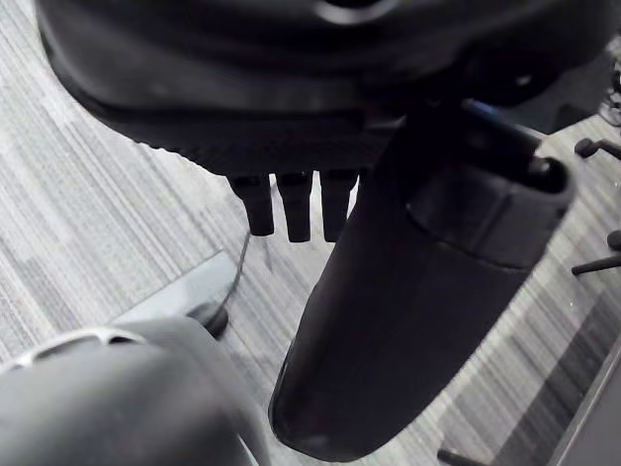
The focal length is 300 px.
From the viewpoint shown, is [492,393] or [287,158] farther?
[492,393]

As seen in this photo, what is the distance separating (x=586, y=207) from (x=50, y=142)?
4.910 ft

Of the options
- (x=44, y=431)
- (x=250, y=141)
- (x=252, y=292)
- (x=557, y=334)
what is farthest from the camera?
(x=557, y=334)

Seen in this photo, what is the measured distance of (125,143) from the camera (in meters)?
0.657

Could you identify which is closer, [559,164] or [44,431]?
[559,164]

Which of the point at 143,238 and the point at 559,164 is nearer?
the point at 559,164

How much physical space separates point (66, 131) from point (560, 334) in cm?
126.0

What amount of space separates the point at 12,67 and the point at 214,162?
896 millimetres

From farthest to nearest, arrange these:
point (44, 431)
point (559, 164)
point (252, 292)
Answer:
point (252, 292)
point (44, 431)
point (559, 164)

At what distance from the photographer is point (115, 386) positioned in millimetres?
170

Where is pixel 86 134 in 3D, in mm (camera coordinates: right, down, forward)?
(-458, -202, 648)

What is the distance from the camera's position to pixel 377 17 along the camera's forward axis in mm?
38

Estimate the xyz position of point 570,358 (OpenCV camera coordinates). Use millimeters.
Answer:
(685, 331, 746)

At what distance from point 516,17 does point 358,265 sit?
0.040 m

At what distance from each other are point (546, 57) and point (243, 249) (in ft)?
2.027

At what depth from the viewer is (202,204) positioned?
0.651 metres

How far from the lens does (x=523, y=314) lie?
0.747 m

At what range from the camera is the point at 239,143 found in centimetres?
6.7

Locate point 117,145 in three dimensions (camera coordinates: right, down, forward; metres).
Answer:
(-0.400, -0.180, 0.654)

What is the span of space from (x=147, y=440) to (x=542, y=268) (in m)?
0.994

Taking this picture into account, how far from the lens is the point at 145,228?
0.613 metres

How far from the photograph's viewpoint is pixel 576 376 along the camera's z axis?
734 millimetres

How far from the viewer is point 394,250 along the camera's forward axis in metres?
0.049
